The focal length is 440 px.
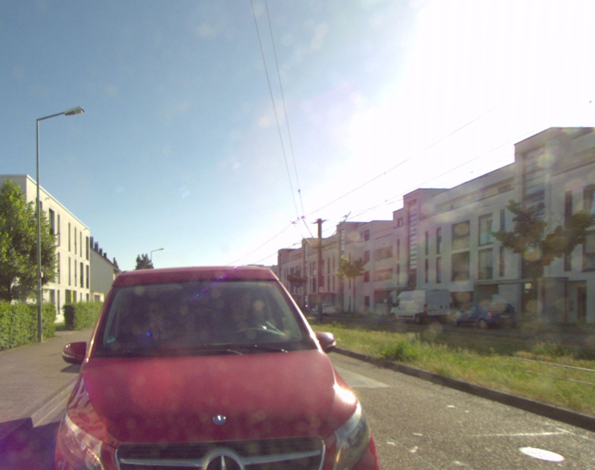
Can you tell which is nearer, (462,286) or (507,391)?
(507,391)

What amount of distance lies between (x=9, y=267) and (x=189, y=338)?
12.3 m

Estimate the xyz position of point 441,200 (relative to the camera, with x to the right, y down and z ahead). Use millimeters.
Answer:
(13166, -2881, 50479)

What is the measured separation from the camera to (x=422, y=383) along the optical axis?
8765 mm

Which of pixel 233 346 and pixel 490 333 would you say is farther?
pixel 490 333

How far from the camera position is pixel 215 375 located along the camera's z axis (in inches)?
107

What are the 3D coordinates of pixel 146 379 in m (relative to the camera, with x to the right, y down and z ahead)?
(-0.97, 0.92, 2.60)

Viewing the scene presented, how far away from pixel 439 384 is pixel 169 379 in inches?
267

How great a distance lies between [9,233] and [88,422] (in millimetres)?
17012

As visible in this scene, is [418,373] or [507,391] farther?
[418,373]

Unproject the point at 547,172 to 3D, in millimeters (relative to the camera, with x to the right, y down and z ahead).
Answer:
(15787, -3662, 36277)

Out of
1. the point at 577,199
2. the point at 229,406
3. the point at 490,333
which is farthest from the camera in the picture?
the point at 577,199

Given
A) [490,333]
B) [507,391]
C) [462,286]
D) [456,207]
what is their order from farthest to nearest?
[456,207] > [462,286] > [490,333] > [507,391]

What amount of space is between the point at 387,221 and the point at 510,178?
76.5 feet

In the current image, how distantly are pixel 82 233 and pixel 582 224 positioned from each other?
3541 cm

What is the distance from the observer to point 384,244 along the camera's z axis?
2434 inches

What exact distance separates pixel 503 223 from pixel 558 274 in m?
6.55

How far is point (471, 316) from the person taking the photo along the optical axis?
97.1ft

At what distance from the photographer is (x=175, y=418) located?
2.16 meters

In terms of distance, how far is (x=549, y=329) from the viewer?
26.4 metres

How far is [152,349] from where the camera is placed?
3.90 m

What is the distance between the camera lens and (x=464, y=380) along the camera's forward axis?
27.6ft

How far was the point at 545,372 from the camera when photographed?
36.8ft
